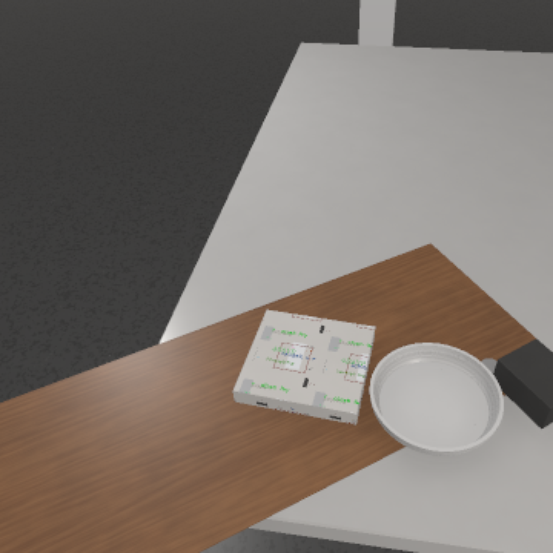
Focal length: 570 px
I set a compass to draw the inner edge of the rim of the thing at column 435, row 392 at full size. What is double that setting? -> 12.8 centimeters.
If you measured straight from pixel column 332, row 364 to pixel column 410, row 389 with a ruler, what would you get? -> 8.8 centimeters.
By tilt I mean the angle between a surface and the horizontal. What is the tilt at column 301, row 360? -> 0°.
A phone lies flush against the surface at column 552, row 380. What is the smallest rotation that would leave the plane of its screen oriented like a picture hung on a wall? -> 90°.
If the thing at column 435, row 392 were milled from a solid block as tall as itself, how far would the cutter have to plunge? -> 1.9 centimeters.
